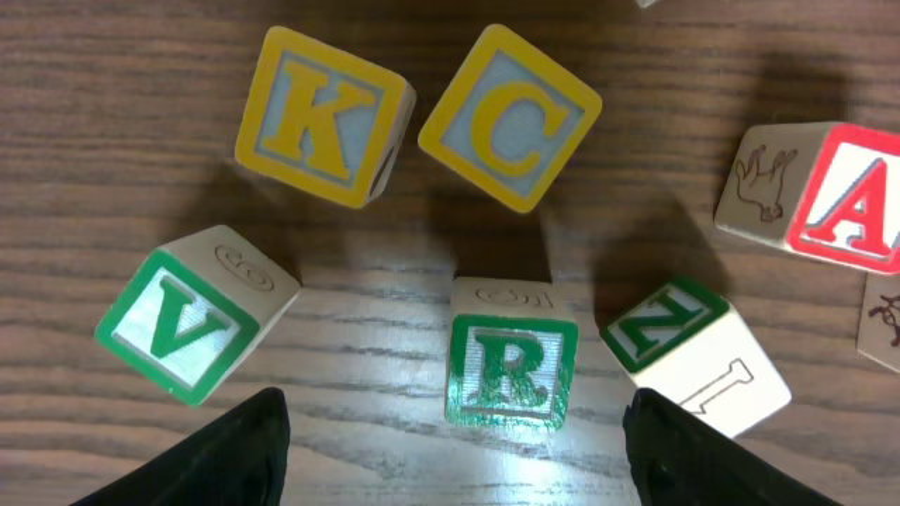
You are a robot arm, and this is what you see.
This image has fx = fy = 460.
Depth to the block at <516, 111>, please. Answer in mm. Roughly is fine. Reply in plain English.
95 mm from the camera.
how wide is the block at <516, 111>, more than 19 mm? Write 1 for yes and 0 for no.
1
Along the viewing direction, how far away is the yellow-faced cube at <329, 103>? Answer in mm. Roughly is fine. Reply in plain English.
Looks like 95 mm.
Could you tell me how far apart the yellow-faced cube at <329, 103> and the block at <516, 111> really are? Answer in mm. Roughly is fine. Reply in plain English.
39 mm
